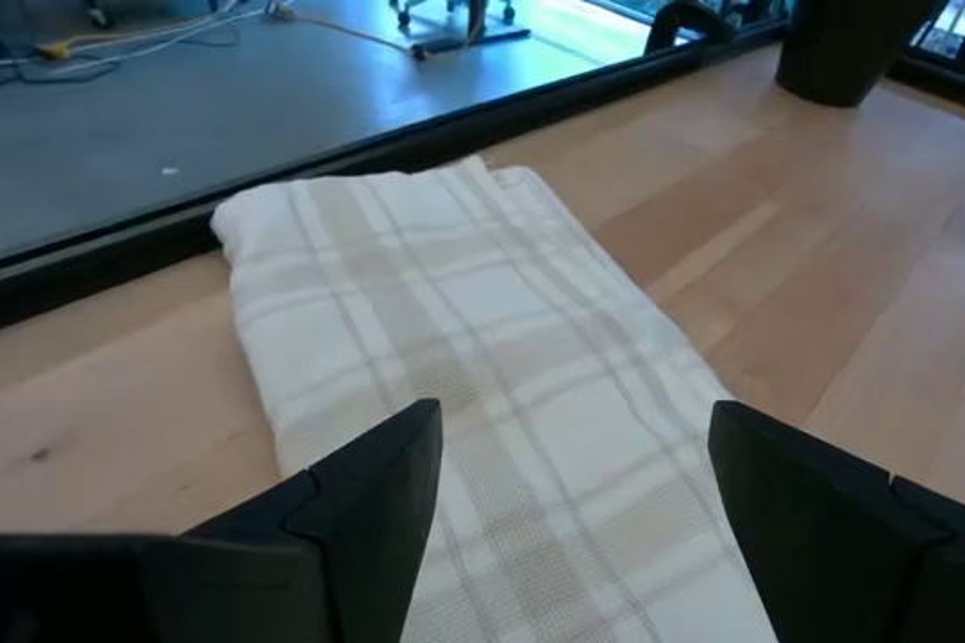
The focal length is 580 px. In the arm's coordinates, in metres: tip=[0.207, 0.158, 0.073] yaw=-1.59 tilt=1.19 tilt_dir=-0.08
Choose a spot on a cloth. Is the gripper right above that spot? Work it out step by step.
Cloth: pixel (427, 286)
Going straight down, the gripper lands at: (505, 617)
Offset right in the image ≈ -0.038 m
Offset up in the image ≈ 0.129 m
Image right, in the arm's axes = (cos(yaw), sin(yaw)) = (cos(-1.59), sin(-1.59)) = (-0.019, -1.000)
Image up, in the arm's axes = (-sin(yaw), cos(yaw)) = (1.000, -0.019)
Move = offset right × image right + offset up × image up = -0.038 × (-0.019, -1.000) + 0.129 × (1.000, -0.019) = (0.130, 0.036) m
Goal = tip + move = (0.207, 0.158) + (0.130, 0.036) = (0.337, 0.194) m
Length of the move = √(0.130² + 0.036²) = 0.135 m
Lined up (within 0.02 m)? 0.135 ≥ 0.02, so no
